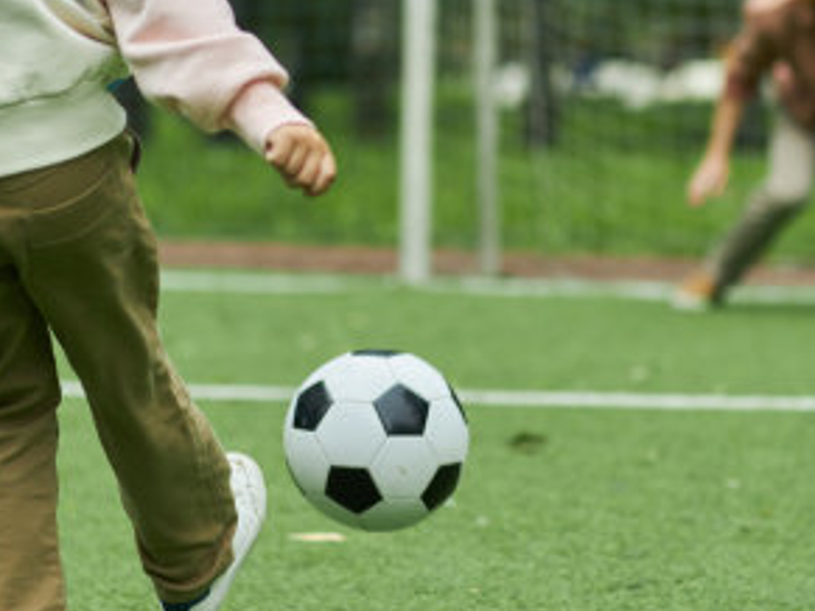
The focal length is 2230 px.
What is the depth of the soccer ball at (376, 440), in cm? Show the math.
Edges: (282, 440), (470, 440)
True span ≈ 29.1 cm
Apparent span = 470 - 282 = 188 px
Depth = focal length × true span / apparent span = 2230 × 29.1 / 188 = 345.2 cm
